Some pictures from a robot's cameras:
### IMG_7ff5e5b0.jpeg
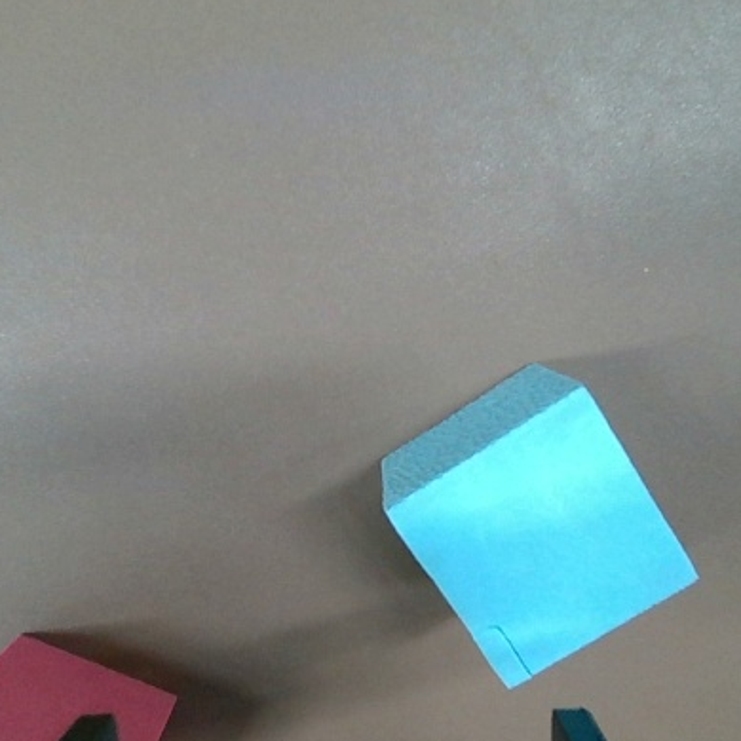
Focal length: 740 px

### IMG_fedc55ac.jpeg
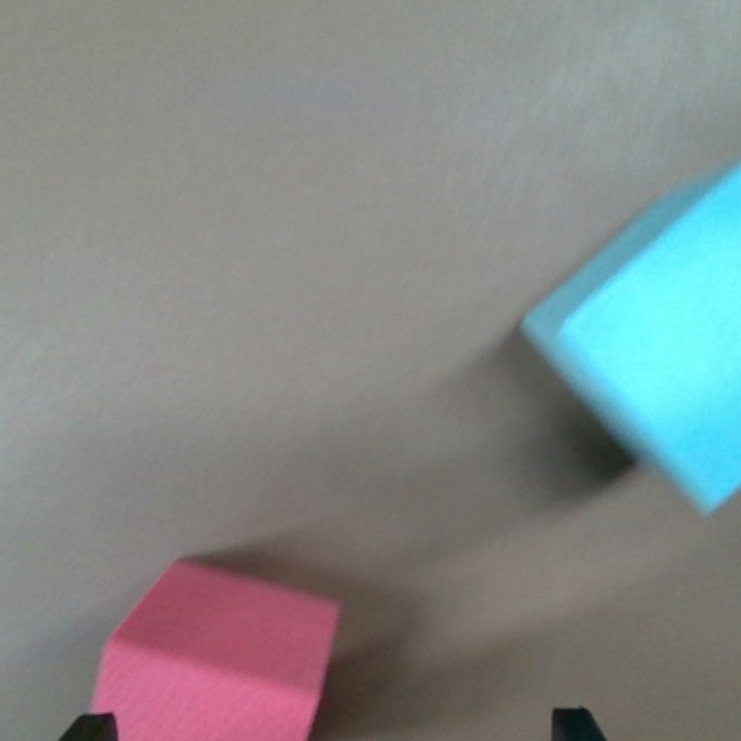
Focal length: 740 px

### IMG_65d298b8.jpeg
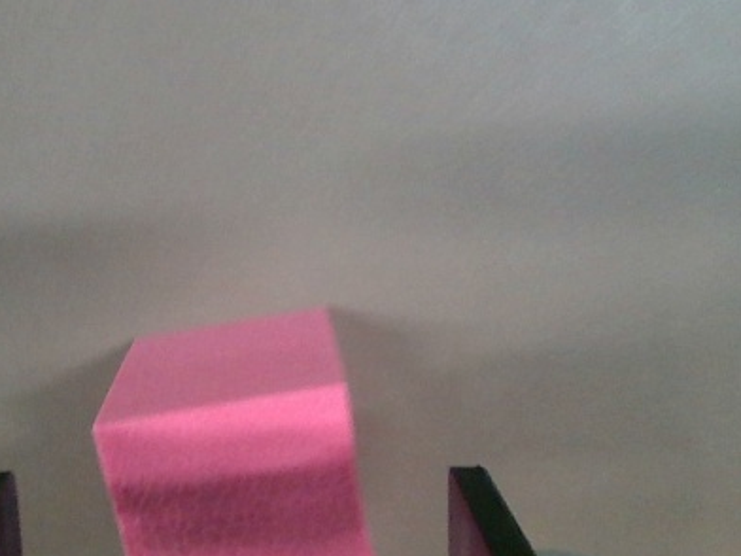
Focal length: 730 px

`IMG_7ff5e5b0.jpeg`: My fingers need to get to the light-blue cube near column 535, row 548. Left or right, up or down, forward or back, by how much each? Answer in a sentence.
The move is 4.8 cm right, 3.3 cm up and 2.5 cm forward.

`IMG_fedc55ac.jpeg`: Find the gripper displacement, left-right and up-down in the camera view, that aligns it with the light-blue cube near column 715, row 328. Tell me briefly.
Approximately 8.8 cm right and 8.8 cm up.

